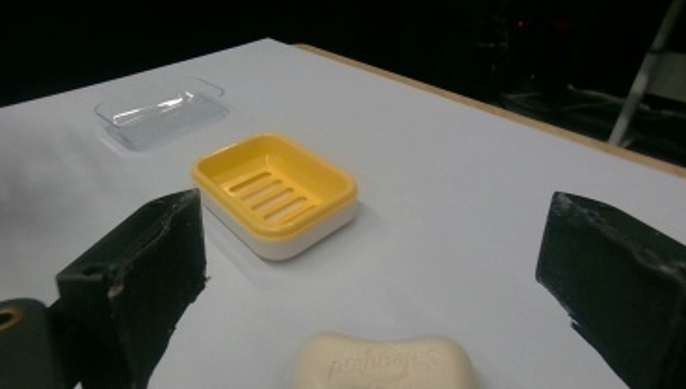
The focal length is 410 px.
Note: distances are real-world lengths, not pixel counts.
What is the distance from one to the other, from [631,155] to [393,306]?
31.3 centimetres

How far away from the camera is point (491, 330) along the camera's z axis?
25.1 centimetres

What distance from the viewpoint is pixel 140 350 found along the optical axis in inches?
2.50

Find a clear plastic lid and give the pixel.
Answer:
(160,110)

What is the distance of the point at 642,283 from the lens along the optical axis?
6.6cm

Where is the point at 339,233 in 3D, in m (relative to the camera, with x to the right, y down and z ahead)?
(-0.003, 0.031, 0.322)

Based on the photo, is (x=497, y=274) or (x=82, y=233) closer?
(x=497, y=274)

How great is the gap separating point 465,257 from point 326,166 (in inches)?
5.11

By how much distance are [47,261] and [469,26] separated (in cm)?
176.4

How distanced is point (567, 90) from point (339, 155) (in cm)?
192.5

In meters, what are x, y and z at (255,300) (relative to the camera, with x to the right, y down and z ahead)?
(-0.059, 0.071, 0.270)

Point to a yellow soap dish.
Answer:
[276,192]

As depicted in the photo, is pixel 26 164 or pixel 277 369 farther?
pixel 26 164

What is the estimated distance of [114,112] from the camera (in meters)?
0.509

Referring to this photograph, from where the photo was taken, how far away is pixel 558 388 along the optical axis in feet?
0.728

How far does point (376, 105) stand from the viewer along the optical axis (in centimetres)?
51.8

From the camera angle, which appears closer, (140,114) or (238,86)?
(140,114)

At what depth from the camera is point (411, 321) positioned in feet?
0.842

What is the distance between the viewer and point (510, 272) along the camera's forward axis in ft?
0.947
